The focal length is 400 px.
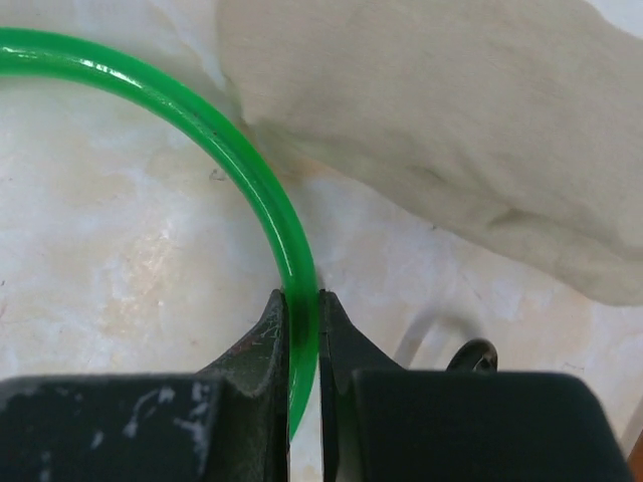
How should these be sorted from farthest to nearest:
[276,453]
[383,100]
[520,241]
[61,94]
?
[520,241]
[61,94]
[383,100]
[276,453]

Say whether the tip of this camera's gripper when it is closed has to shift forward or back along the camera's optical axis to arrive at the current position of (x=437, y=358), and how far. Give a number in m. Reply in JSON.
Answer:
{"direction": "forward", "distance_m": 0.021}

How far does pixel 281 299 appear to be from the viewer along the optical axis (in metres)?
0.129

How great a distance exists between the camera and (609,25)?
107mm

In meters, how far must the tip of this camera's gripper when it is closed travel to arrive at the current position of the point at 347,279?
0.016

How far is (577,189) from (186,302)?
0.135 meters

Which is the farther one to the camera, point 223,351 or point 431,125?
point 223,351

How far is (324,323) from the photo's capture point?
0.109 meters

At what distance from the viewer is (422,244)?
16.0 centimetres

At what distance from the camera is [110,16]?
0.123 meters

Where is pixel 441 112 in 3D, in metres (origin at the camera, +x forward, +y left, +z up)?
(0.105, -0.032, 0.035)

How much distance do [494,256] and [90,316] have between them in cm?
15.9

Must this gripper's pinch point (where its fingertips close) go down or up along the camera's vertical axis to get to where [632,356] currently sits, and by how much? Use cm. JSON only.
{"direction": "down", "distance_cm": 3.6}

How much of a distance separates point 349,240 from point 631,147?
0.309 feet

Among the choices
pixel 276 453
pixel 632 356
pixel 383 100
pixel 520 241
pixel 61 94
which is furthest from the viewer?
pixel 632 356

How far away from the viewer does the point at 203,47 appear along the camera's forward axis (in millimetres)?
130

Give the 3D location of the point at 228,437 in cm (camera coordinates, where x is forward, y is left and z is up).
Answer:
(3.1, 0.7, -1.5)

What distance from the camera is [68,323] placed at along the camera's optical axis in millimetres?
135

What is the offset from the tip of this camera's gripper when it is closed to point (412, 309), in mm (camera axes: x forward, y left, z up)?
(14, -41, -7)

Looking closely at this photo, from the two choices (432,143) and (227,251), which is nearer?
(432,143)

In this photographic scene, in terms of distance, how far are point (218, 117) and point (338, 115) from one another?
41 millimetres

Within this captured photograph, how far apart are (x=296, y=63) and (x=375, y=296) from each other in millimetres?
94

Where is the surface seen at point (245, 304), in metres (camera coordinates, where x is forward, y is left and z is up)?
(0.148, 0.028, -0.023)

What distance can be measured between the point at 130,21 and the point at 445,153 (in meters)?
0.107

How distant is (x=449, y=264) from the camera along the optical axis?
164 mm

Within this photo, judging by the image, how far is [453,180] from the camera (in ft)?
0.389

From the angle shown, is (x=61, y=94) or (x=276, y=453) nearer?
(x=276, y=453)
